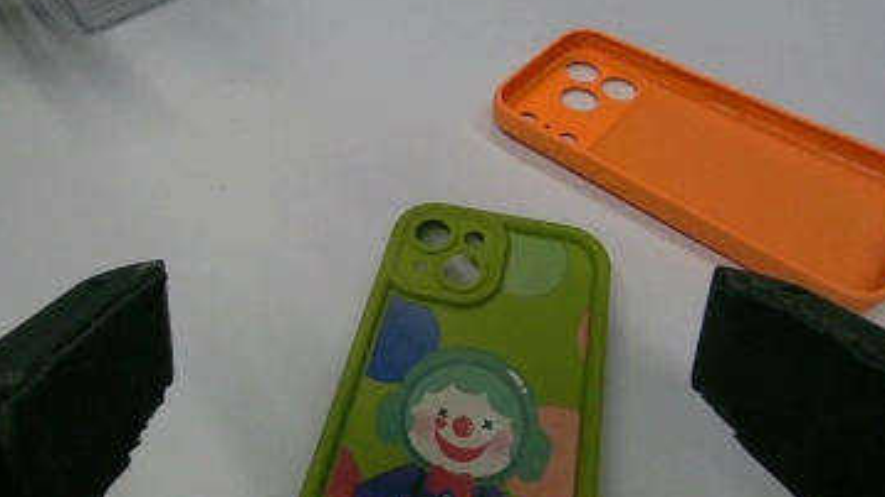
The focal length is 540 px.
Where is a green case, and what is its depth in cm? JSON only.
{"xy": [461, 446], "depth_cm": 14.7}
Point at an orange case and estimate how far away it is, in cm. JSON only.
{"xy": [784, 194], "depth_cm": 20.0}
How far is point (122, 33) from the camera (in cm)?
31.3
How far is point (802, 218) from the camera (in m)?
0.19
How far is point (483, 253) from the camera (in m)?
0.18
